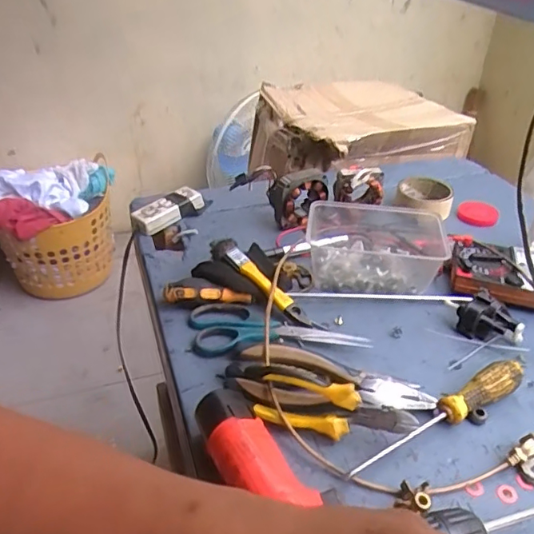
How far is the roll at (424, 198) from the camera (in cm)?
82.1
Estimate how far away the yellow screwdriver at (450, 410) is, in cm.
47.7
